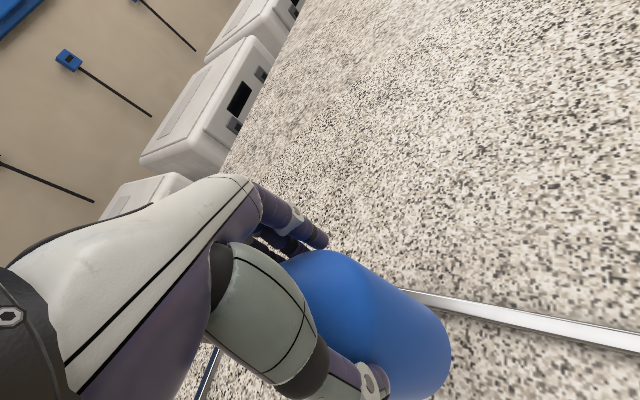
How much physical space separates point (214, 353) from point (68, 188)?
2315mm

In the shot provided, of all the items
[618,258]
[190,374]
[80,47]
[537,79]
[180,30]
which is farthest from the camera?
[180,30]

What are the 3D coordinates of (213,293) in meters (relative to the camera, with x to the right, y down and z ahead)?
(-0.029, 0.025, 0.075)

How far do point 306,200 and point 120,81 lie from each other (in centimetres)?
260.4

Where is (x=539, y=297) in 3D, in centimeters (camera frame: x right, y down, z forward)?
(23.1, 10.3, 28.8)

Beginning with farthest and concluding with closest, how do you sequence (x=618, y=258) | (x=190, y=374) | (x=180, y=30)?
(x=180, y=30), (x=190, y=374), (x=618, y=258)

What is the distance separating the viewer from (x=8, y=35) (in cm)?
185.7

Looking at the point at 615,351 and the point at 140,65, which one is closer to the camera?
the point at 615,351

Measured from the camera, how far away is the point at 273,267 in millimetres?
87

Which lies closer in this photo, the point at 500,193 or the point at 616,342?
the point at 616,342

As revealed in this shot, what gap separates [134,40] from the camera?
95.04 inches

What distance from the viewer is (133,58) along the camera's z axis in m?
2.404

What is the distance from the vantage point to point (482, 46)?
0.504 m

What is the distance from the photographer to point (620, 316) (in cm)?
24.9

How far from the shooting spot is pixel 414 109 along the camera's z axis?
0.532 m

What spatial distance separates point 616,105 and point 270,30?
1613mm

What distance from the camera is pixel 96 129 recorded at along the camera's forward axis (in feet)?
7.206

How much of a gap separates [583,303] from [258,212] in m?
0.334

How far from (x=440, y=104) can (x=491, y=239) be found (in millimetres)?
272

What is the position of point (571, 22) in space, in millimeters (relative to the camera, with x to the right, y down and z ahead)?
(384, -271, 419)

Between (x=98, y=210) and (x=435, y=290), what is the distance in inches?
104.61

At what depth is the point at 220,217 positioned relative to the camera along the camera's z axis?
0.090 metres
